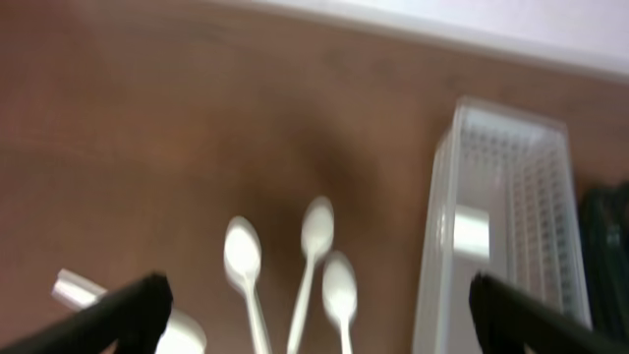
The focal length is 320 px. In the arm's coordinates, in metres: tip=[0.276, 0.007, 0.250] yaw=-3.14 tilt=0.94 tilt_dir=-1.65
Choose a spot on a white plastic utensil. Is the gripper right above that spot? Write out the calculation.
White plastic utensil: pixel (339, 279)
Spot straight below the gripper: (286, 328)
Error right in the picture ≈ 0.056 m
Error up in the picture ≈ 0.050 m
Picture right, in the arm's axes = (cos(yaw), sin(yaw)) = (cos(-3.14), sin(-3.14)) = (-1.000, -0.002)
Picture up, in the arm's axes = (-sin(yaw), cos(yaw)) = (0.002, -1.000)
Move = error right · picture right + error up · picture up = 0.056 · (-1.000, -0.002) + 0.050 · (0.002, -1.000) = (-0.056, -0.050) m
Target = tip + move = (0.276, 0.007) + (-0.056, -0.050) = (0.220, -0.043) m
Distance to move = √((-0.056)² + (-0.050)²) = 0.075 m
Lined up (within 0.02 m)? 0.075 ≥ 0.02, so no
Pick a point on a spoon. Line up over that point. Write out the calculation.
Spoon: pixel (317, 227)
Spot straight below the gripper: (286, 328)
Error right in the picture ≈ 0.031 m
Error up in the picture ≈ 0.108 m
Picture right, in the arm's axes = (cos(yaw), sin(yaw)) = (cos(-3.14), sin(-3.14)) = (-1.000, -0.002)
Picture up, in the arm's axes = (-sin(yaw), cos(yaw)) = (0.002, -1.000)
Move = error right · picture right + error up · picture up = 0.031 · (-1.000, -0.002) + 0.108 · (0.002, -1.000) = (-0.031, -0.108) m
Target = tip + move = (0.276, 0.007) + (-0.031, -0.108) = (0.245, -0.101) m
Distance to move = √((-0.031)² + (-0.108)²) = 0.112 m
Already lined up (within 0.02 m)? 0.112 ≥ 0.02, so no
